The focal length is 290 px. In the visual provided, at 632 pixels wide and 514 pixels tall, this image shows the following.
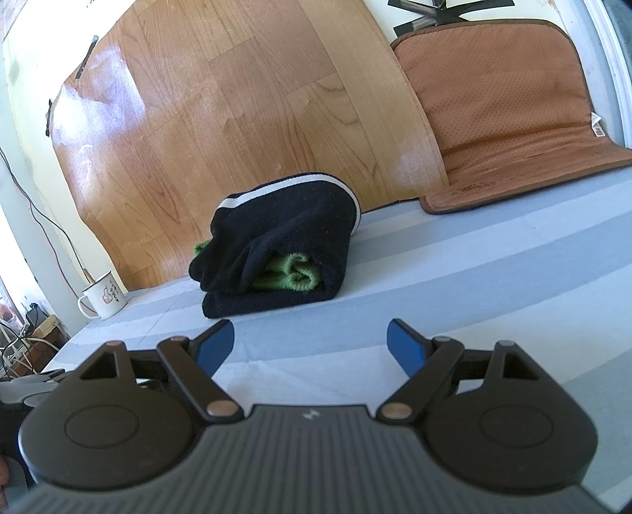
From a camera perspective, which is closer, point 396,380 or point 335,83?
point 396,380

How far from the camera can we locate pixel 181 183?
1.671 feet

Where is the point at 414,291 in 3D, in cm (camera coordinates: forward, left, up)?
(25.0, -8.4, -2.5)

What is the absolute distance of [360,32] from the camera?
0.320 metres

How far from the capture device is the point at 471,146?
35.7cm

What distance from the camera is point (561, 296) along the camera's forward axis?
0.159 m

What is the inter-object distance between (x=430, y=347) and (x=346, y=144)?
15.13 inches

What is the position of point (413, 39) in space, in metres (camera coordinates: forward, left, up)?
(0.308, -0.133, 0.313)

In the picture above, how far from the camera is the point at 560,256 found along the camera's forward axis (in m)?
0.192

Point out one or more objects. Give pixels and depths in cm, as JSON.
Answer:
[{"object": "brown perforated mat", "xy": [505, 114], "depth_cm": 31.7}]

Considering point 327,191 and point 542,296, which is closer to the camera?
point 542,296

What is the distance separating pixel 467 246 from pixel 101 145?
73.8 cm

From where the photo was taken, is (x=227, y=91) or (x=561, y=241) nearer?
(x=561, y=241)

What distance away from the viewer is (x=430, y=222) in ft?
1.147

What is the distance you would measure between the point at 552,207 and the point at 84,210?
943mm

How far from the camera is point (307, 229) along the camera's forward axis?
264 millimetres

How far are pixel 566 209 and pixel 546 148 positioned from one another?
0.476 ft

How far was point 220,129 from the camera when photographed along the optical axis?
44.1 centimetres
